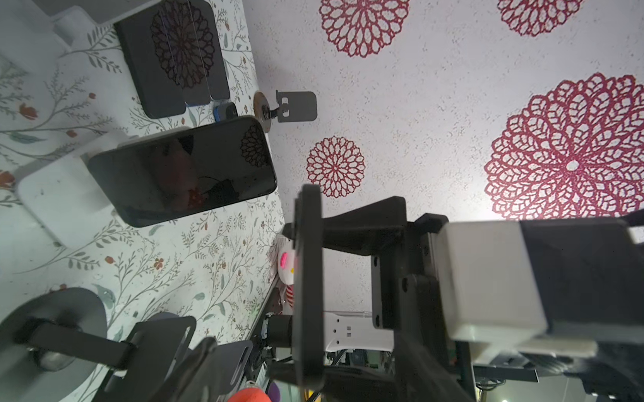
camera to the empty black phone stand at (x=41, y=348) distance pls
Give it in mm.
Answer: Roughly 182mm from the viewpoint.
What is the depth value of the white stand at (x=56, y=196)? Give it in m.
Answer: Roughly 0.203m.
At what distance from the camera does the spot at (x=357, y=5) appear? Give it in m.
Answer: About 0.617m.
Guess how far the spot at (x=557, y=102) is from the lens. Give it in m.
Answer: About 0.630m.
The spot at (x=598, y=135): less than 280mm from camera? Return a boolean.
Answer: False
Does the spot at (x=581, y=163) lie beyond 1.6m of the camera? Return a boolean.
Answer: False
